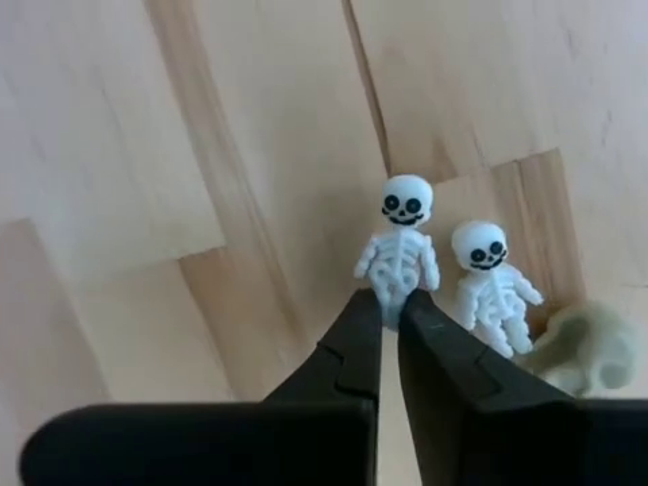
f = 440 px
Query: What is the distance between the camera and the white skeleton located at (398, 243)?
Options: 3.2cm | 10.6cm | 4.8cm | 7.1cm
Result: 10.6cm
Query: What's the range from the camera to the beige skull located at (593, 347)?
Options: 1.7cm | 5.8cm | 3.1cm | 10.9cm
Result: 10.9cm
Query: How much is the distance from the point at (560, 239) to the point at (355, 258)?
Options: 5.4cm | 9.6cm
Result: 5.4cm
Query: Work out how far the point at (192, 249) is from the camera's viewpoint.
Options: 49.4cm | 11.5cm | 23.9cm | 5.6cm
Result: 11.5cm
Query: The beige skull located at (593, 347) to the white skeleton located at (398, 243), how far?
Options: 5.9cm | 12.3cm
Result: 5.9cm
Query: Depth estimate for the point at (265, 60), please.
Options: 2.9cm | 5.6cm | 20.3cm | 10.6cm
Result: 10.6cm
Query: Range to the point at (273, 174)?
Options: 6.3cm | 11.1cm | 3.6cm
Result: 11.1cm
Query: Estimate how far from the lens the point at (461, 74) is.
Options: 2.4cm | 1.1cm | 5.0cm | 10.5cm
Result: 10.5cm
